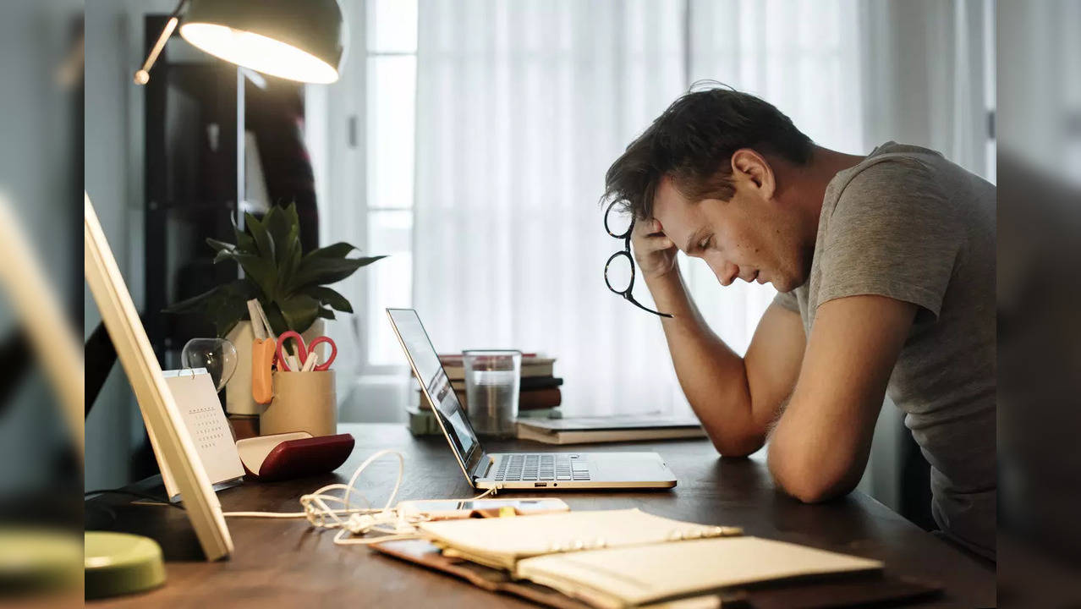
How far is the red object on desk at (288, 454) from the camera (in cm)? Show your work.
Edge pixels: (238, 456), (355, 445)
Actual size across the line of sight ≈ 15.1 cm
Size in the image = √((355 − 238)² + (456 − 445)²) = 118 px
Focal length ≈ 820 px
Distance from the camera = focal length × actual size ÷ size in the image = 820 × 15.1 ÷ 118 = 104.9 cm
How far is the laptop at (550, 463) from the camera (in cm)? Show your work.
Edge pixels: (387, 313), (677, 485)
Actual size across the line of sight ≈ 45.8 cm
Size in the image = √((677 − 387)² + (485 − 313)²) = 337 px
Distance from the camera = focal length × actual size ÷ size in the image = 820 × 45.8 ÷ 337 = 111.4 cm
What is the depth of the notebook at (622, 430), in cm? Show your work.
Edge pixels: (517, 431), (703, 428)
Actual size across the line of sight ≈ 34.6 cm
Size in the image = √((703 − 517)² + (431 − 428)²) = 186 px
Distance from the camera = focal length × actual size ÷ size in the image = 820 × 34.6 ÷ 186 = 152.5 cm
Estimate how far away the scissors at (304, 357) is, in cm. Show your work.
Edge pixels: (275, 350), (337, 353)
Actual size across the line of sight ≈ 9.4 cm
Size in the image = √((337 − 275)² + (353 − 350)²) = 62 px
Distance from the camera = focal length × actual size ÷ size in the image = 820 × 9.4 ÷ 62 = 124.3 cm
